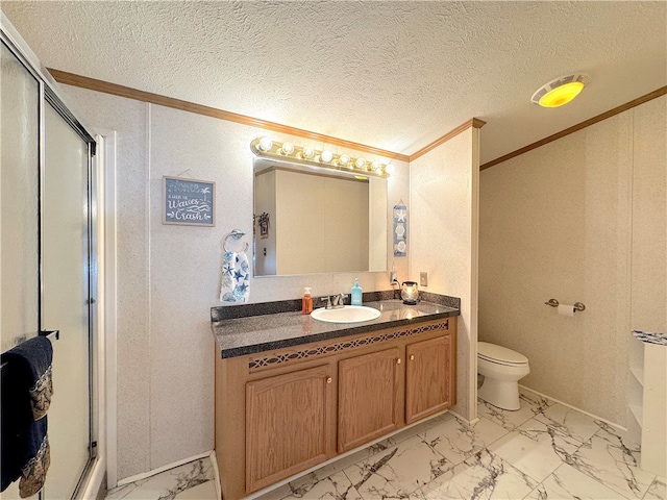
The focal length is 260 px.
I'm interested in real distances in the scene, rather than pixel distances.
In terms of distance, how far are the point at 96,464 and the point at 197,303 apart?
88 centimetres

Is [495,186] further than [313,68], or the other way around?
[495,186]

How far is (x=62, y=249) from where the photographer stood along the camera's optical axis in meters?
1.06

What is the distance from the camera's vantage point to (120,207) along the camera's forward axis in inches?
53.7

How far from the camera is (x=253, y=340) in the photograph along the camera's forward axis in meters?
1.25

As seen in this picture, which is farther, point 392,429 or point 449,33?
point 392,429

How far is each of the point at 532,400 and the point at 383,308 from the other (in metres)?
1.58

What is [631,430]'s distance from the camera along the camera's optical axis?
1.68 m

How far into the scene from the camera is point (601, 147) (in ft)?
6.23

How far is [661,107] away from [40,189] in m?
3.31

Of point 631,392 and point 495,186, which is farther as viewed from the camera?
point 495,186

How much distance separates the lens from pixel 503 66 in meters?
1.35

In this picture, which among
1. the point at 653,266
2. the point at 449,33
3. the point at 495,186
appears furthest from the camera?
the point at 495,186

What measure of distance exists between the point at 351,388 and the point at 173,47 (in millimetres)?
1920

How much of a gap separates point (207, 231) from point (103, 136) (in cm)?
69

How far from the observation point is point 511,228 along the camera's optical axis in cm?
246

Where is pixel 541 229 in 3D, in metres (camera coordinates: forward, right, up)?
(2.24, 1.82, 0.18)

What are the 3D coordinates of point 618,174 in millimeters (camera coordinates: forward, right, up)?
(1823, 2036, 540)

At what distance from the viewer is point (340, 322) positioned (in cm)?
153

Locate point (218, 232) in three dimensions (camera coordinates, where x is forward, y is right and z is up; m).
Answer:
(1.60, -0.72, 0.11)

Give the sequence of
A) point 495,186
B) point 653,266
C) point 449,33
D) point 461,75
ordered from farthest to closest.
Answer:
1. point 495,186
2. point 653,266
3. point 461,75
4. point 449,33

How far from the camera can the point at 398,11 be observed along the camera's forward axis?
1029mm

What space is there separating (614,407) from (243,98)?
3.26m
